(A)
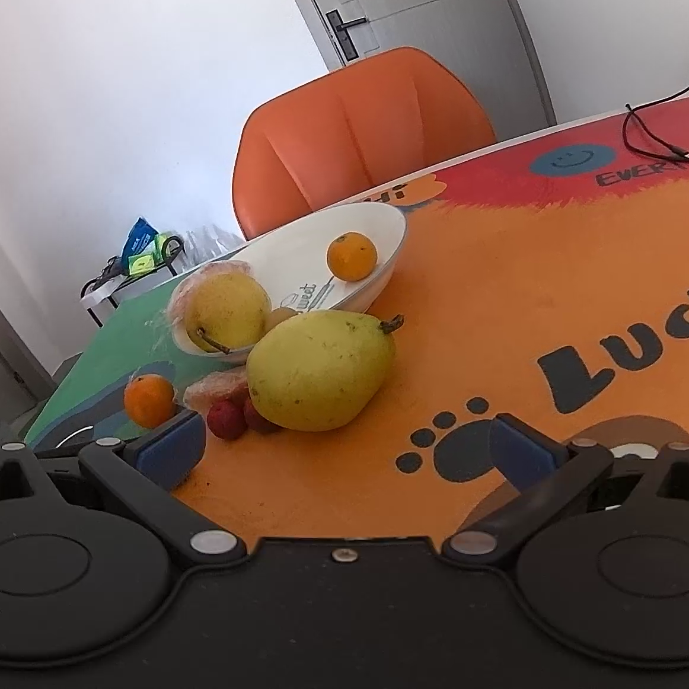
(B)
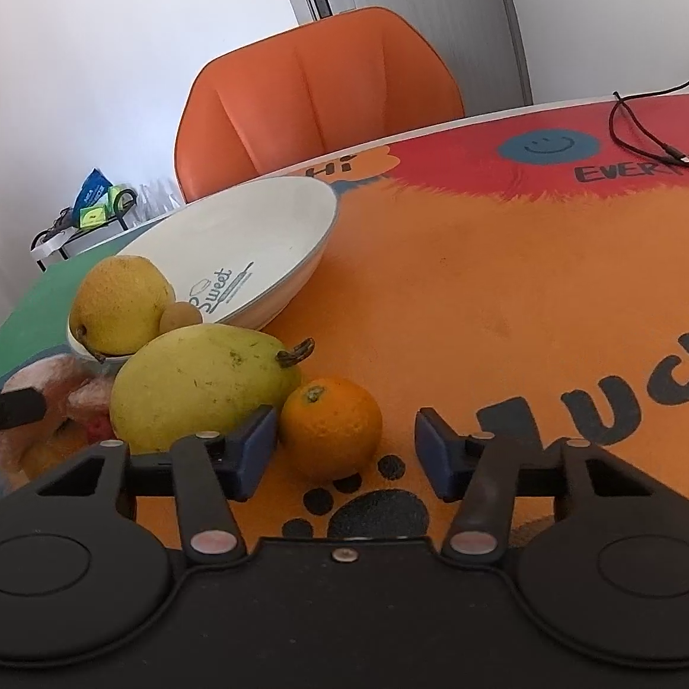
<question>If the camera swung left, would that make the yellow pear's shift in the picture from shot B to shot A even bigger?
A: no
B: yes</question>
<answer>B</answer>
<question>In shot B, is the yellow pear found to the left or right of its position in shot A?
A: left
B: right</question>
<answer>A</answer>
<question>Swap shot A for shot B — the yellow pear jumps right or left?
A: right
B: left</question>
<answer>B</answer>
